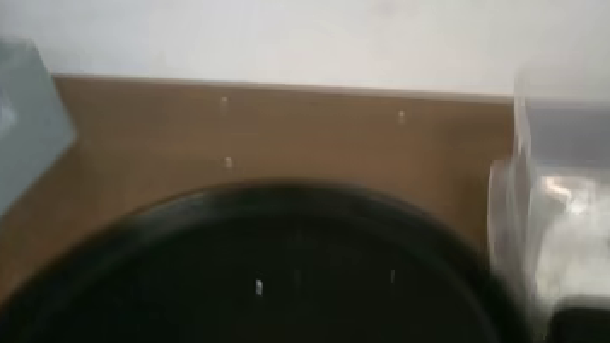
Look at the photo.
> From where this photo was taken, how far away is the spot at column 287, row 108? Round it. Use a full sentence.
Looking through the camera, the spot at column 287, row 108 is about 63 cm away.
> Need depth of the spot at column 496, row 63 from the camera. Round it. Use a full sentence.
The depth of the spot at column 496, row 63 is 58 cm.
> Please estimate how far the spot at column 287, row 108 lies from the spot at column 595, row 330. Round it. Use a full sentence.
Measured in 3D, the distance from the spot at column 287, row 108 to the spot at column 595, row 330 is 40 cm.
